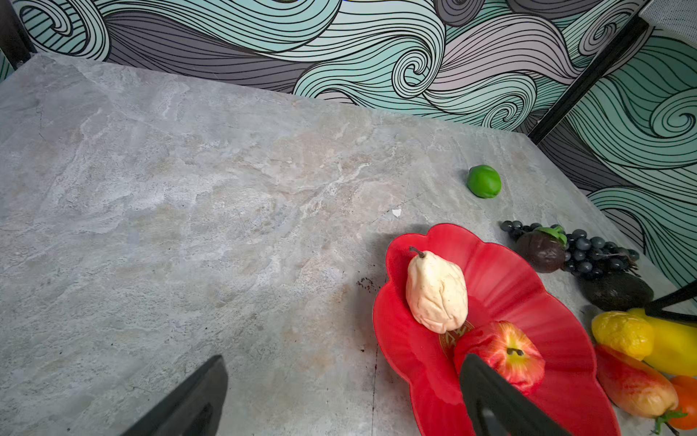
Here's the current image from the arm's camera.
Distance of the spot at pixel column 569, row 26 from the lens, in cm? 56.4cm.
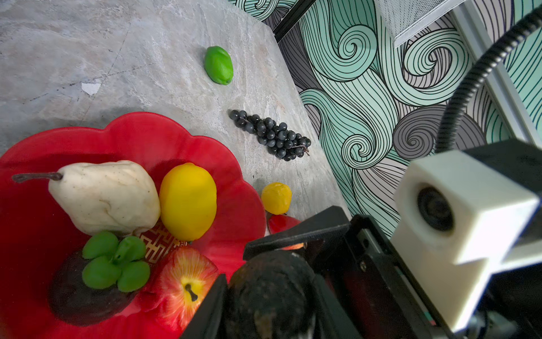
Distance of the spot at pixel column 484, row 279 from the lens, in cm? 7.8cm.
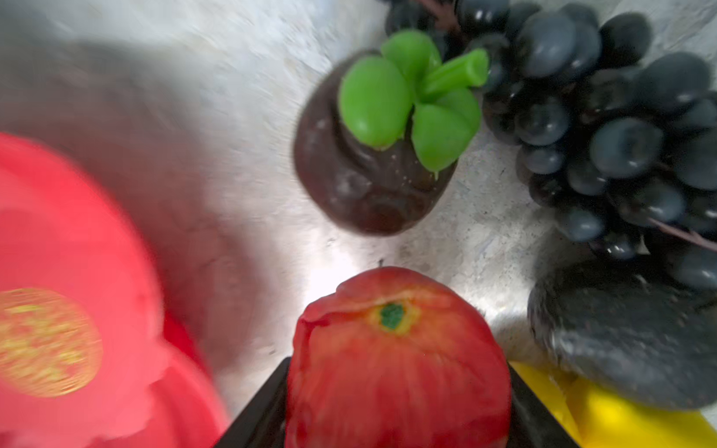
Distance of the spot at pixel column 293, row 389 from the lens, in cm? 7.4cm.
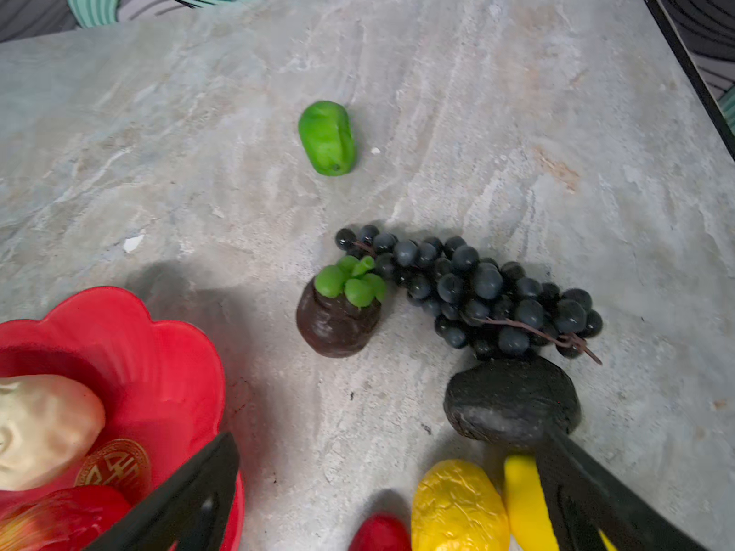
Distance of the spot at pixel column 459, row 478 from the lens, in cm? 18.2cm.
